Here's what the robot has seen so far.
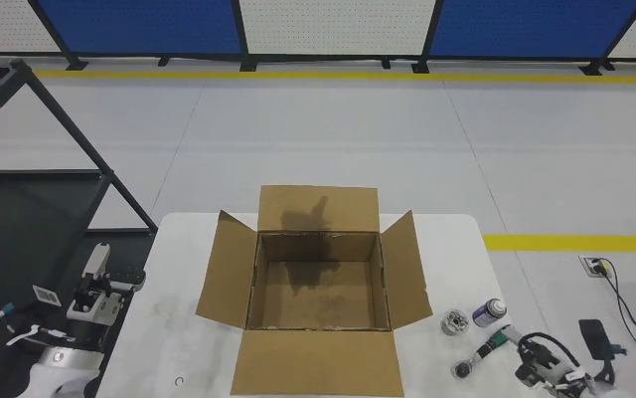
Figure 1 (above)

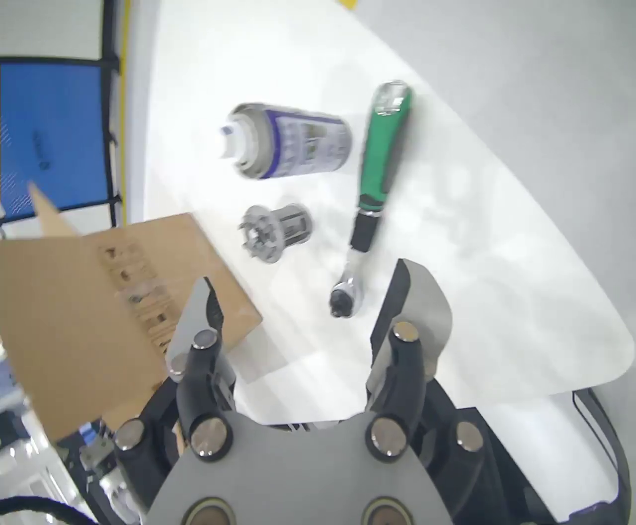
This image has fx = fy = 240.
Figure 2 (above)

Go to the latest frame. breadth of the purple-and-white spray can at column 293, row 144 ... 0.04 m
